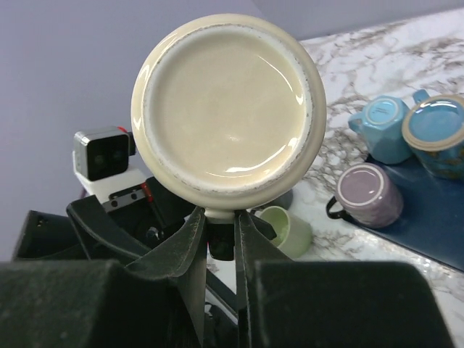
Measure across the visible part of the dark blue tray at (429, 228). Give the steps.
True size ≈ 12.3 cm
Edge pixels: (402, 245), (432, 176)
Apparent size = sqrt((432 - 402)^2 + (245 - 176)^2) = 75 px
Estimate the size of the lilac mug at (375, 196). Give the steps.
True size ≈ 10.9 cm
Edge pixels: (336, 187), (403, 203)
Apparent size = sqrt((403 - 336)^2 + (203 - 187)^2) = 69 px
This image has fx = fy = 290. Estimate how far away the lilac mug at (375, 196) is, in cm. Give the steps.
Distance from the camera = focal length * true size / apparent size = 290 * 10.9 / 69 = 45.8 cm
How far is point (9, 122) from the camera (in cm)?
53.8
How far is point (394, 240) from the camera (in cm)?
46.0
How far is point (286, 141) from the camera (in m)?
0.113
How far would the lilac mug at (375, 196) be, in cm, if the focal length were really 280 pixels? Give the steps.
Distance from the camera = focal length * true size / apparent size = 280 * 10.9 / 69 = 44.2 cm
